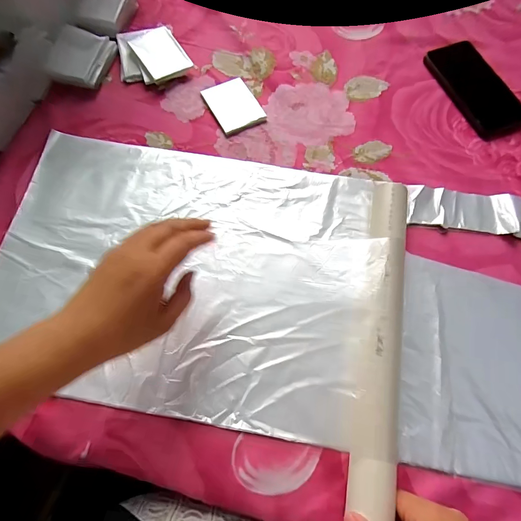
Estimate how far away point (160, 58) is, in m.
0.463
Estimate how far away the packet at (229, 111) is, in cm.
45.5
